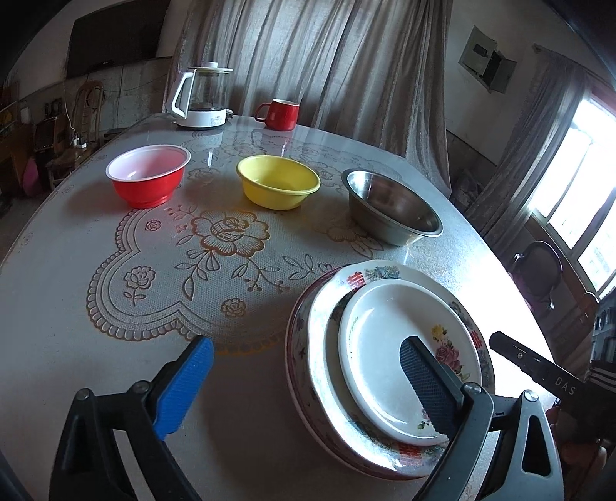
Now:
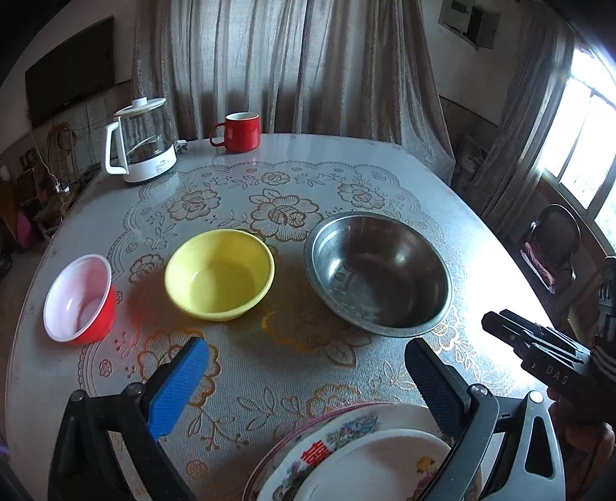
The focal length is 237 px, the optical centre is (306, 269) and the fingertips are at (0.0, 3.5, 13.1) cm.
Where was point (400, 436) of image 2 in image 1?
[419, 290]
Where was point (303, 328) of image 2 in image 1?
[334, 229]
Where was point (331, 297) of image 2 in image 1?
[365, 201]
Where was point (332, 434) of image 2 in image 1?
[369, 272]
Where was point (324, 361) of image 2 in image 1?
[350, 250]
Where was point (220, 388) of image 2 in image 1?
[267, 248]
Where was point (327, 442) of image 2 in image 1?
[365, 277]
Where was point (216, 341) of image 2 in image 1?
[266, 220]
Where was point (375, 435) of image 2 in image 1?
[400, 281]
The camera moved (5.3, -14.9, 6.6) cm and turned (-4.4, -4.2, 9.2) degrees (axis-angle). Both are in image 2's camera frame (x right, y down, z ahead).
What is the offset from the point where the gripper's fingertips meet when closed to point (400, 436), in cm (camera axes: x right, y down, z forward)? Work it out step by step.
Match in image 1: (419, 290)
Lens distortion: too large to triangulate
Depth ≈ 14.3 cm
Right of the camera ≈ 7.6 cm
Down from the camera ≈ 13.4 cm
From the fingertips = (right, down, depth) - fingertips = (7.6, 13.4, 14.3) - (0.0, 3.5, 13.1) = (7.6, 9.9, 1.2) cm
Is that point where the fingertips would close? no
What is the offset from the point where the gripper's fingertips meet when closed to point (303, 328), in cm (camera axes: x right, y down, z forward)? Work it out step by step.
Match in image 1: (334, 229)
Lens distortion: small
With the camera's turn undone = (334, 229) rotated by (4.4, 4.2, -9.2) degrees = (344, 204)
Shift in y = 204 - 328 = -124 px
Pixels from centre = 204 - 269 = -65 px
Depth = (focal length · move down - pixels from centre · move ahead) / shift = (237 · (-14.9) - (-65) · 6.6) / (-124) = (-3531.3 - (-429)) / (-124) = -3102.3 / (-124) = 25.0 cm
Right of the camera ≈ -0.3 cm
Down from the camera ≈ 6.4 cm
From the fingertips = (right, down, depth) - fingertips = (-0.3, 6.4, 25.0) - (0.0, 3.5, 13.1) = (-0.3, 2.9, 11.9) cm
Is that point where the fingertips would close? no
